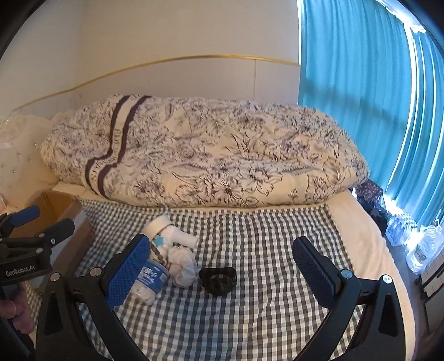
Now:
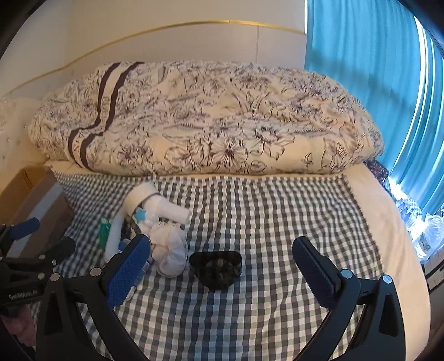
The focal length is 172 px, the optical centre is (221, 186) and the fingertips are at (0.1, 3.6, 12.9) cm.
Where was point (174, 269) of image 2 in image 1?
[187, 281]
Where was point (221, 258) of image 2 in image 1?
[222, 273]
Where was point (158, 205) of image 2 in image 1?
[172, 233]
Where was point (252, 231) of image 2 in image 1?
[245, 253]
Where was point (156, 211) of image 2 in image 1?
[171, 238]
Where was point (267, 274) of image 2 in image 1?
[256, 285]
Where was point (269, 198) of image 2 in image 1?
[260, 227]
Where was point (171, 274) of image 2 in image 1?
[184, 285]
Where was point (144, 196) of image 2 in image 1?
[162, 226]
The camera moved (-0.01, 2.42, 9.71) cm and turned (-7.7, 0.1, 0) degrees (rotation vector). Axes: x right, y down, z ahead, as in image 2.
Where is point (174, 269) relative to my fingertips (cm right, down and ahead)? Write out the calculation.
Match in image 1: (187, 281)
Lens distortion: too large to triangulate
Estimated depth: about 23.0 cm
Right of the camera: about -7.1 cm
Down from the camera: about 12.5 cm
From the fingertips = (right, down, depth) - fingertips = (-7.1, 12.5, 23.0) - (0.1, 3.6, 12.9) = (-7.2, 8.9, 10.1) cm
Between the fingers? no
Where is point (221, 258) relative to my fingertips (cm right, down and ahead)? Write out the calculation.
Match in image 1: (222, 273)
Lens distortion: too large to triangulate
Estimated depth: about 21.7 cm
Right of the camera: about 0.0 cm
Down from the camera: about 9.6 cm
From the fingertips = (right, down, depth) - fingertips = (0.0, 9.6, 21.7) - (0.1, 3.6, 12.9) = (-0.1, 6.0, 8.8) cm
Between the fingers? no
